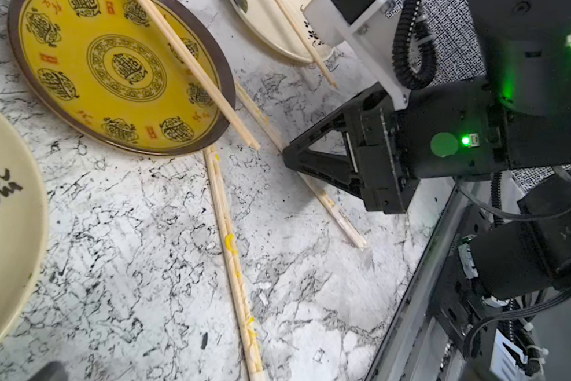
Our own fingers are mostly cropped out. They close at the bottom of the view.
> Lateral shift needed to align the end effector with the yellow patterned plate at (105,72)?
left by 97 millimetres
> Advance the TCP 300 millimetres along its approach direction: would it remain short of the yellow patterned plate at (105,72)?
no
